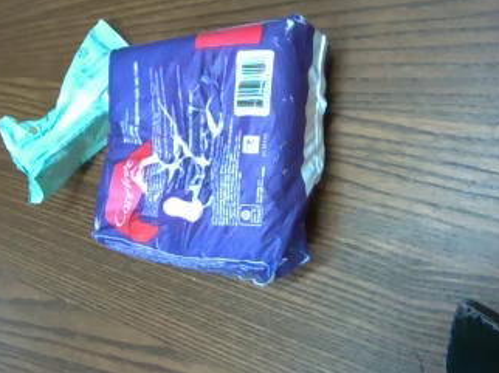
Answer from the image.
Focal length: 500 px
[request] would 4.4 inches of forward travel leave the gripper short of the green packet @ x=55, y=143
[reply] Yep
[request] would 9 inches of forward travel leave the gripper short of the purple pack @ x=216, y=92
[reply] Nope
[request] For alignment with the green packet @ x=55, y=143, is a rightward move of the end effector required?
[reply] Nope
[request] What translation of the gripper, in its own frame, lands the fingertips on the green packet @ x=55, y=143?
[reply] 4.2 inches left, 3.0 inches down and 9.8 inches forward
